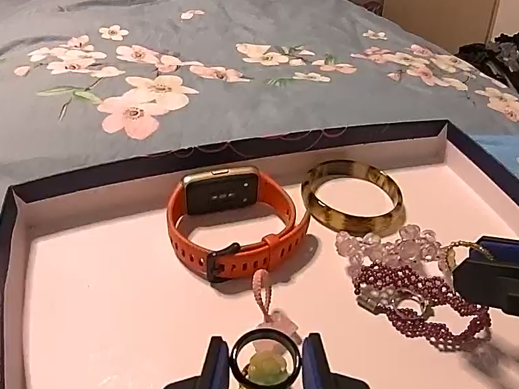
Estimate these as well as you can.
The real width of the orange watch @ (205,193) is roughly 7 cm.
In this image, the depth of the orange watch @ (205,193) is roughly 22 cm.
